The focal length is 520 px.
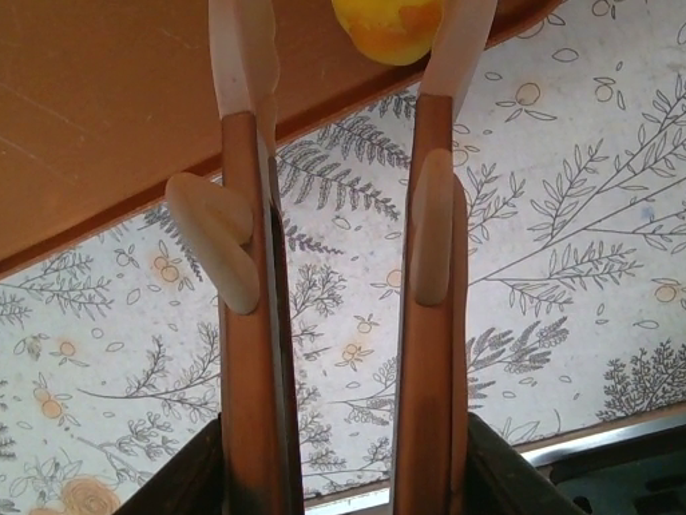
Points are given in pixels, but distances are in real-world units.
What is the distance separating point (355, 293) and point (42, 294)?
0.159 m

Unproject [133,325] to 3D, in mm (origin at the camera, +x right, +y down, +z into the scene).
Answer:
(-103, 34, 253)

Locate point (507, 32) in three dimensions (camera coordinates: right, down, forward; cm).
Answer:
(5.5, -7.5, 17.6)

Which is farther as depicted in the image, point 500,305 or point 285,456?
point 500,305

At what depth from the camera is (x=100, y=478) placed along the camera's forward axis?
0.289 metres

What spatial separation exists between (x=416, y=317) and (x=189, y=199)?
4.0 centimetres

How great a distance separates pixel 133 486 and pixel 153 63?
225 millimetres

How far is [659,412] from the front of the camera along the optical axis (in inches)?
8.73

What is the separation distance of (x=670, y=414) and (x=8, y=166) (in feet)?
1.023

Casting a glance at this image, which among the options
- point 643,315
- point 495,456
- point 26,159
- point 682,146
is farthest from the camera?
point 26,159

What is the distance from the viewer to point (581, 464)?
8.98 inches

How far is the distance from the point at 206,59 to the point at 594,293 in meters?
0.181

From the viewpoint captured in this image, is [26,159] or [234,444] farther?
[26,159]

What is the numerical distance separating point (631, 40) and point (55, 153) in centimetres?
23.4

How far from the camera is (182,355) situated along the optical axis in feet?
0.832

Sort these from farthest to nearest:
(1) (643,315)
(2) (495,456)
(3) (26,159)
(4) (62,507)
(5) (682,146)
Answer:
1. (4) (62,507)
2. (3) (26,159)
3. (1) (643,315)
4. (5) (682,146)
5. (2) (495,456)

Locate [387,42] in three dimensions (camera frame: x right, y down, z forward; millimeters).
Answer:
(14, -71, 173)

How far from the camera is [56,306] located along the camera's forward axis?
0.258 m

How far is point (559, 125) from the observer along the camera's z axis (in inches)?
7.65

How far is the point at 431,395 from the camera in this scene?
78mm

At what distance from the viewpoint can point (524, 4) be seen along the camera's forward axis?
0.597 feet

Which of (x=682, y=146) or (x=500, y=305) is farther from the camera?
(x=500, y=305)

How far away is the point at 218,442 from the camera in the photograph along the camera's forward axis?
0.259 ft
